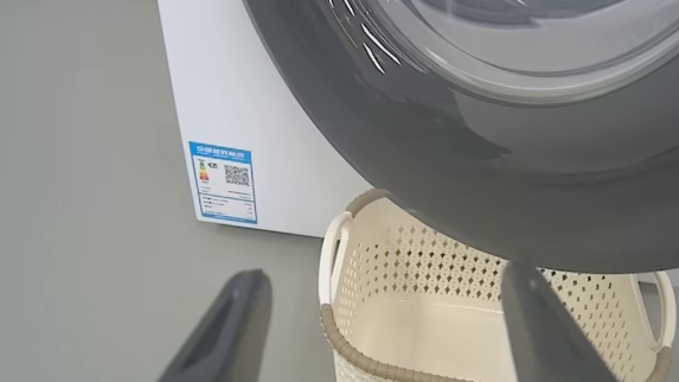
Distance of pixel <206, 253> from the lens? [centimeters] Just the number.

67.2

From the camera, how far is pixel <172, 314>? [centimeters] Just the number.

60.6

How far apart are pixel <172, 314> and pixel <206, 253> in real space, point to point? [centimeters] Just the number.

8.7

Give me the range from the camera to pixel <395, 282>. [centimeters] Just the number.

62.3

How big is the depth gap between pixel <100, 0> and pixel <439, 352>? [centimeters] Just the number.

58.7

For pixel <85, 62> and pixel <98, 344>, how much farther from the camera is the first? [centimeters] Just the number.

40.9

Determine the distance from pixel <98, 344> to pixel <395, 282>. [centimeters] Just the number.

29.2

